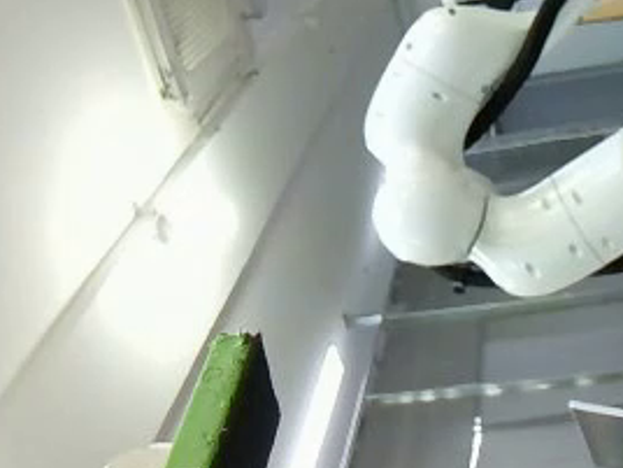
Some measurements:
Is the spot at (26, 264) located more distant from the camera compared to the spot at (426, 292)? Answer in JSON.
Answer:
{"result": false}
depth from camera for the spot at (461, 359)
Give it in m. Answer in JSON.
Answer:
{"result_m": 3.91}
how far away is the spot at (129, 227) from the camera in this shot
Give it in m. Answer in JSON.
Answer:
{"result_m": 2.55}
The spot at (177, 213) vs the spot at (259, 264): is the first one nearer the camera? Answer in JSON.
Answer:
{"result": true}
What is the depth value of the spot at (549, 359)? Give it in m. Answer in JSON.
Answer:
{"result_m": 3.74}
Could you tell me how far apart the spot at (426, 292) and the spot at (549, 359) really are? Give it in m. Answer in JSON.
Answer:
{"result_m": 0.90}
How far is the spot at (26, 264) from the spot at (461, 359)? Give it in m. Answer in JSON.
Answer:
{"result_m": 2.35}
